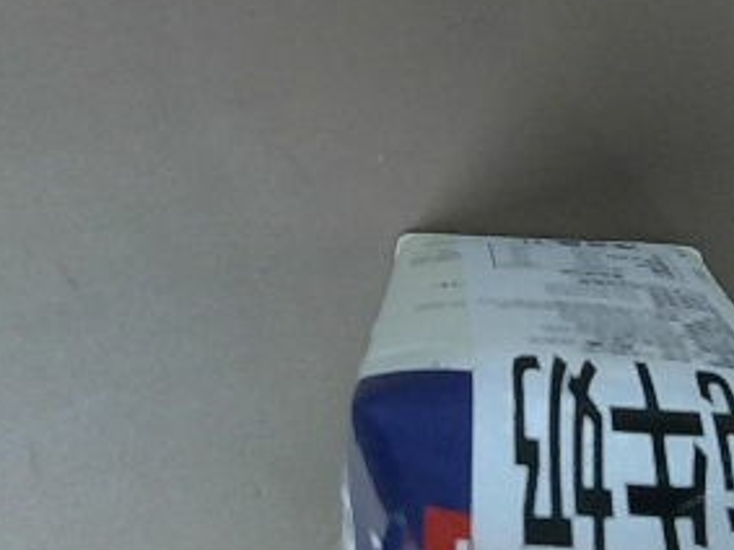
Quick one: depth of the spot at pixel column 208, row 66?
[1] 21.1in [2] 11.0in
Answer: [2]
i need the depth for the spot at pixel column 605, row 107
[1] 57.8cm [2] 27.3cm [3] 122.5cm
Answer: [2]
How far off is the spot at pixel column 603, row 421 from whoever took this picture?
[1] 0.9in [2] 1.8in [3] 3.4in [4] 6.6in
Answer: [4]
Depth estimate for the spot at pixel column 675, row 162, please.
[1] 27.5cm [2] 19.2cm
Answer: [1]
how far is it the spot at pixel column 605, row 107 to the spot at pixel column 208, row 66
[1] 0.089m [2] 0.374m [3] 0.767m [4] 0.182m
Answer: [1]
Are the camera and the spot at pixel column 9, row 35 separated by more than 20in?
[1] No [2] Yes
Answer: [1]
